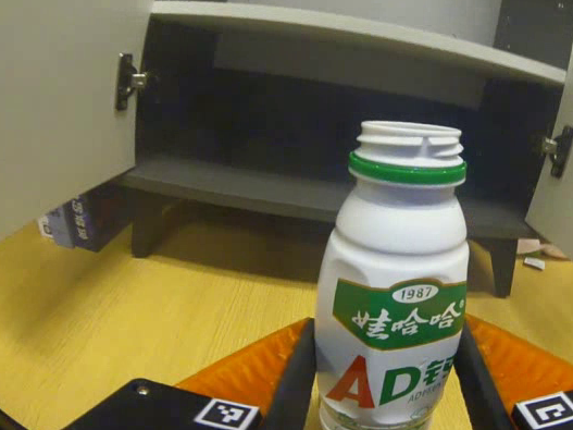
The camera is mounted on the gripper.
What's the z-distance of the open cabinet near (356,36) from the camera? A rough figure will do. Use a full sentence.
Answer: The distance from the camera to the open cabinet near (356,36) comes out to 30 centimetres.
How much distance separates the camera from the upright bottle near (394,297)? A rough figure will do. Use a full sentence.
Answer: The distance between the lens and the upright bottle near (394,297) is 10 centimetres.
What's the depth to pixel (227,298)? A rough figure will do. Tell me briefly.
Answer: The camera sees pixel (227,298) at a depth of 38 centimetres.
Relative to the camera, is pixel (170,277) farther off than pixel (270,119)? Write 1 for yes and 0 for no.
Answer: 0
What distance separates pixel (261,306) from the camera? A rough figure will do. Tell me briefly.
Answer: The range from the camera to pixel (261,306) is 38 centimetres.
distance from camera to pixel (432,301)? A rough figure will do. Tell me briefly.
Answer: The z-distance from the camera to pixel (432,301) is 10 centimetres.
